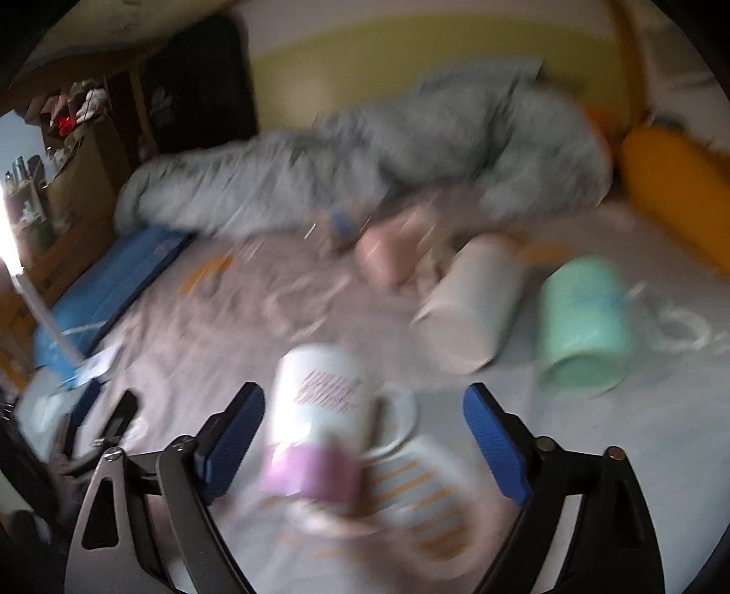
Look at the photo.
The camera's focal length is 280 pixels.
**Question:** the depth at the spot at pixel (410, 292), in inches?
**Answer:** 13.7 in

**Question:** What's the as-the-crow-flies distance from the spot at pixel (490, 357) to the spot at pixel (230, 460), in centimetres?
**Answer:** 21.3 cm

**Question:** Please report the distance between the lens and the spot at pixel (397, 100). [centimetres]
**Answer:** 56.4 cm

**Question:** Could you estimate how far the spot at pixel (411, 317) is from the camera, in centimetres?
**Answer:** 31.2 cm

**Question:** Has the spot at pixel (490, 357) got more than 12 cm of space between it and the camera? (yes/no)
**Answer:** Yes

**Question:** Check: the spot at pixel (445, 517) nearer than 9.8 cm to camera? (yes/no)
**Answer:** No

